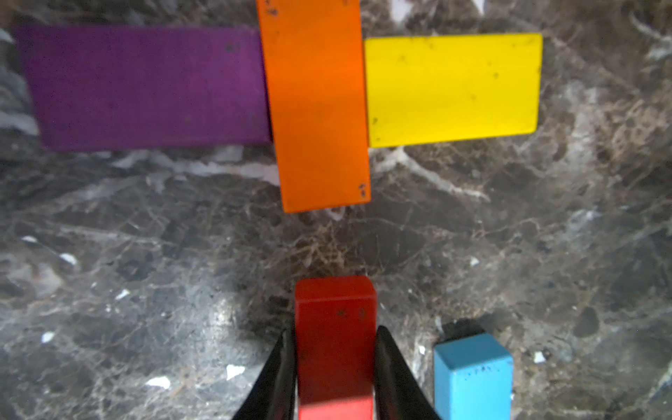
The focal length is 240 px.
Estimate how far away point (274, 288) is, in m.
0.093
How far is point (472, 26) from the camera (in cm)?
8.7
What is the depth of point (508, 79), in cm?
7.7
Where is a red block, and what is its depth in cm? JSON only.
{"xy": [337, 302], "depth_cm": 8.2}
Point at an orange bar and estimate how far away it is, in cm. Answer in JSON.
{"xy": [311, 31], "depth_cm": 6.6}
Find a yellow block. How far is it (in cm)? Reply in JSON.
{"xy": [451, 88], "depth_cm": 7.5}
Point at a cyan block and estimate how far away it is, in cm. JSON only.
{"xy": [472, 362], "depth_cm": 9.8}
